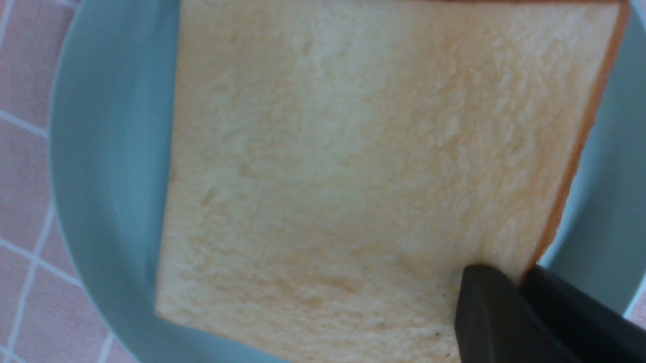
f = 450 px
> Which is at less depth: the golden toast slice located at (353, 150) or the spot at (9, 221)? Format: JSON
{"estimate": "golden toast slice located at (353, 150)"}
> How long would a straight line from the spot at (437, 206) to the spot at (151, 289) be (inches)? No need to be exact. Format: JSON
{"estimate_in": 4}
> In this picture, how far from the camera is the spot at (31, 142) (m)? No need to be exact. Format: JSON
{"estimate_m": 0.17}
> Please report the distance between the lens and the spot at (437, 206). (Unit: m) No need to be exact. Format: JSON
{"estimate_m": 0.11}
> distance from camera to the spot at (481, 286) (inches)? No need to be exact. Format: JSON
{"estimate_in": 4}
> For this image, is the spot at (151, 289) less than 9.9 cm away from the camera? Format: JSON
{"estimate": false}
